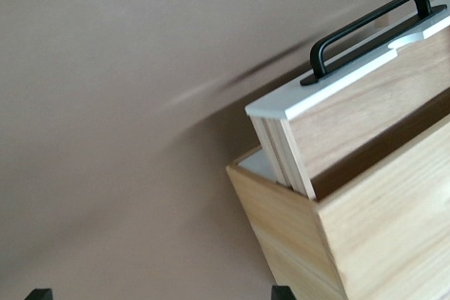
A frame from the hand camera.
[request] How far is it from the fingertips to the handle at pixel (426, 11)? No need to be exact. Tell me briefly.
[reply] approx 43 cm
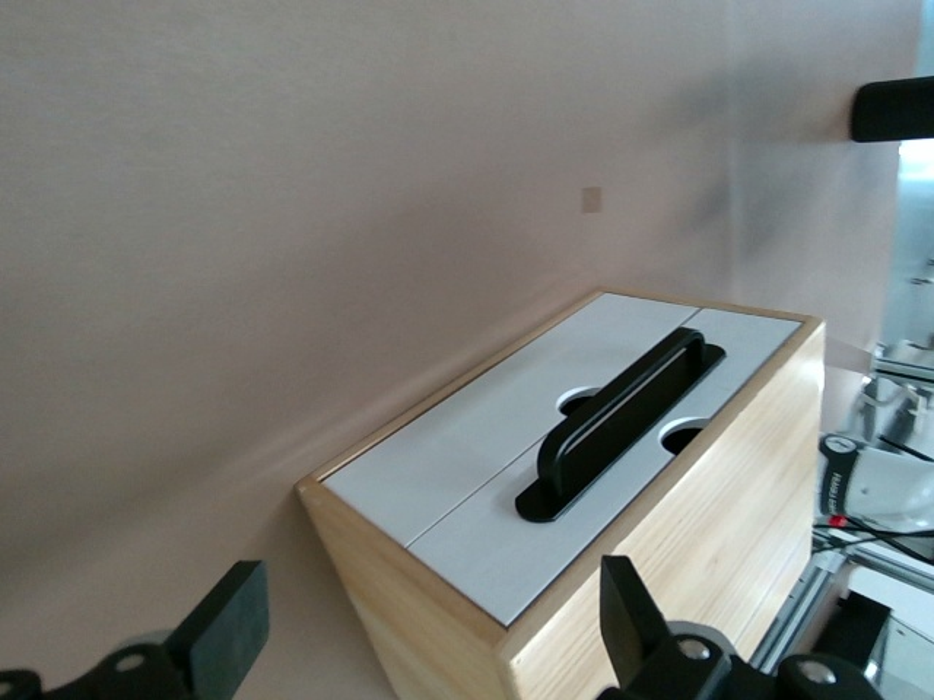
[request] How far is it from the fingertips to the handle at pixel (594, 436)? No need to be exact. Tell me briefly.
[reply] approx 19 cm
